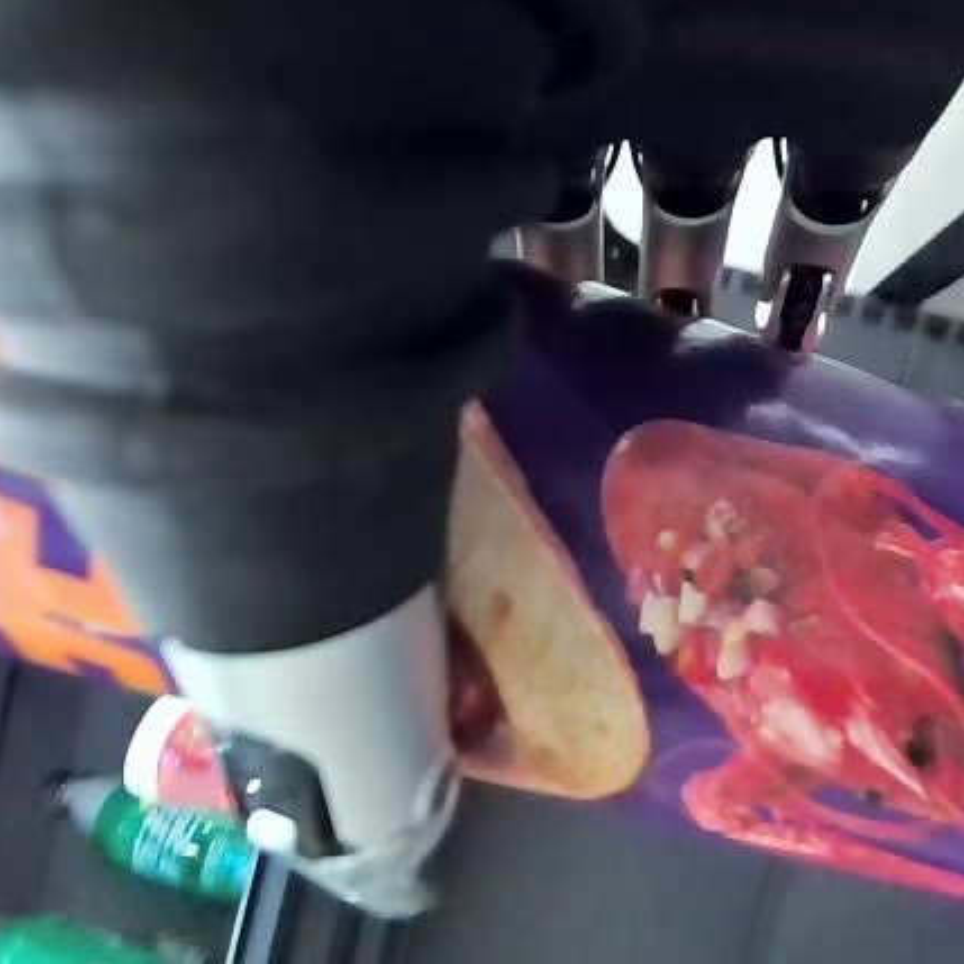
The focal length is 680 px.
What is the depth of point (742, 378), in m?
0.098
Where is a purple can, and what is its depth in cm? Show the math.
Location: (958, 650)
Endpoints: (806, 858), (936, 402)
Apparent size = sqrt((936 - 806)^2 + (858 - 402)^2) = 474 px
Real size: about 6.9 cm
Depth = focal length * real size / apparent size = 680 * 6.9 / 474 = 9.9 cm
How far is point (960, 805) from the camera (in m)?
0.094
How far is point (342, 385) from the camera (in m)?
0.052
